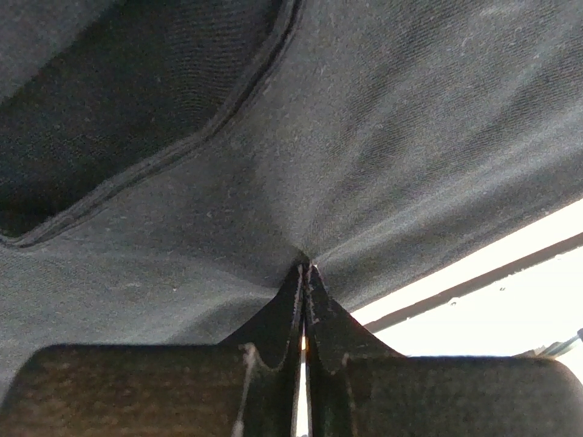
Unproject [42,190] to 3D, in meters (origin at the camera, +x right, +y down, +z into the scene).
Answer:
(-0.061, -0.007, 0.099)

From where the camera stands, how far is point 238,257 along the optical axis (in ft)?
0.45

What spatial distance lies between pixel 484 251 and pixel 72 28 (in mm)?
202

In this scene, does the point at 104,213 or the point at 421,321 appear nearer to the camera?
the point at 104,213

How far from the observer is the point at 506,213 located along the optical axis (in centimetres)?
17.2

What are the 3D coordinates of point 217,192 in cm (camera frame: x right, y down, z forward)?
(-2.0, -0.7, 10.9)

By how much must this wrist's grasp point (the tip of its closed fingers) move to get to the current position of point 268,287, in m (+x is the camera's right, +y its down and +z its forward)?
(-0.014, 0.007, 0.011)

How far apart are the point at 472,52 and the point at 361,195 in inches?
2.02

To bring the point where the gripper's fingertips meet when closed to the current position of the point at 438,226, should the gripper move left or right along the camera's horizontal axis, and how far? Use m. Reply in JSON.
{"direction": "right", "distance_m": 0.059}

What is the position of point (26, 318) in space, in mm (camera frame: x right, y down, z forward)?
(-90, 34, 136)

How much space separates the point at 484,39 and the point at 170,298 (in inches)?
5.04

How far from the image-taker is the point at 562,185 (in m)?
0.16

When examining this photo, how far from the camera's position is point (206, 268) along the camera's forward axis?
0.14 metres

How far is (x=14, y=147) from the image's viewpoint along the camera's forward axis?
0.288 ft

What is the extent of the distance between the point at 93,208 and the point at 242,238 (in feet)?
0.14

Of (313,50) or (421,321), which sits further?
(421,321)

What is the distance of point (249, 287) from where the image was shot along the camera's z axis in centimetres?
15.6

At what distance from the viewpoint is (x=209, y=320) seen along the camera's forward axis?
170 mm

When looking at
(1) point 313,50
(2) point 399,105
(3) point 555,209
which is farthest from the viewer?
(3) point 555,209

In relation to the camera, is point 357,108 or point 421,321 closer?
point 357,108

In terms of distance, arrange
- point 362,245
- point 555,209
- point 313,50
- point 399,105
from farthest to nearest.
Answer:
point 555,209 → point 362,245 → point 399,105 → point 313,50

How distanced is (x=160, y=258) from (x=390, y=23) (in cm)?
9.4

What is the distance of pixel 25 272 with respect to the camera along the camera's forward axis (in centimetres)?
11.9

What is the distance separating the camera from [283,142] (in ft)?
0.33

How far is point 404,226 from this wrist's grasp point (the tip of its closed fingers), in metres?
0.04

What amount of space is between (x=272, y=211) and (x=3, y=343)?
0.361 ft

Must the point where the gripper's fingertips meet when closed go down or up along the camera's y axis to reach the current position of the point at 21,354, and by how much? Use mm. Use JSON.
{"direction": "down", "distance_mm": 31}
